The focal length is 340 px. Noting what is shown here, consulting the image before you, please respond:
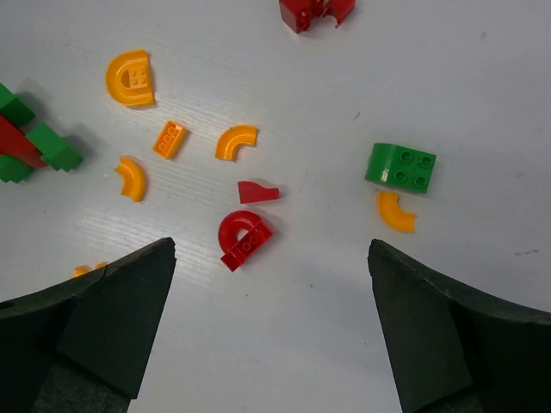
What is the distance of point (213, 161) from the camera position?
299 millimetres

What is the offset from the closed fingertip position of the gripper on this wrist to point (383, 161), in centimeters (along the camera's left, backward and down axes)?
(-8.6, -11.9, -5.3)

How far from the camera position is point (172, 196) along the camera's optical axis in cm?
30.4

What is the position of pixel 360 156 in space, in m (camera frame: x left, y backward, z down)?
(-0.066, -0.286, -0.041)

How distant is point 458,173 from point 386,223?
0.072 metres

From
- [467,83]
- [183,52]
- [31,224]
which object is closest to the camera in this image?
[467,83]

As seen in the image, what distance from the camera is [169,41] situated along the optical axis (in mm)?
300

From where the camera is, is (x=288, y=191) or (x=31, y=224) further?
(x=31, y=224)

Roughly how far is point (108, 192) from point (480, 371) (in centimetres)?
31.9

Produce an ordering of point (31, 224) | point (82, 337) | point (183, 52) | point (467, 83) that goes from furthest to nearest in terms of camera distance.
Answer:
point (31, 224), point (183, 52), point (467, 83), point (82, 337)

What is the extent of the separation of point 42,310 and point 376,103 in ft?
0.889

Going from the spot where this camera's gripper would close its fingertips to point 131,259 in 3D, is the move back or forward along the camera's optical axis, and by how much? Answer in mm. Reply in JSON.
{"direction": "back", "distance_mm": 36}

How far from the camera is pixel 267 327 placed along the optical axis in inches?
11.78

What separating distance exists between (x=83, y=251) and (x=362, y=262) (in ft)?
0.843

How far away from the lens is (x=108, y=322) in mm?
93

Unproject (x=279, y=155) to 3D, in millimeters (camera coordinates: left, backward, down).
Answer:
(3, -293, -43)

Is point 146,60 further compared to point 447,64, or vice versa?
point 146,60

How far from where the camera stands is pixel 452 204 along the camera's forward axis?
279 mm

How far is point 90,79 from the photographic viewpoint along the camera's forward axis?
0.309m

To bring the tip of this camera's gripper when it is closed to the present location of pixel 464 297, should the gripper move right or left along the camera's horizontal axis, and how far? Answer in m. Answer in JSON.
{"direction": "right", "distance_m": 0.050}

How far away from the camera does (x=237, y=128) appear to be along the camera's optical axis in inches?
11.44

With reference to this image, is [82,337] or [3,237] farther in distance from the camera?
[3,237]

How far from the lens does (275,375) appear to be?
300mm

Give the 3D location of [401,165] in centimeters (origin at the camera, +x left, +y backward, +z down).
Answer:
(-9.4, -26.5, -3.1)

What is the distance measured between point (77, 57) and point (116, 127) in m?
0.076

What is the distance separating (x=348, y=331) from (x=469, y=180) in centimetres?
16.4

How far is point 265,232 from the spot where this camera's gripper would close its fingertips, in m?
0.131
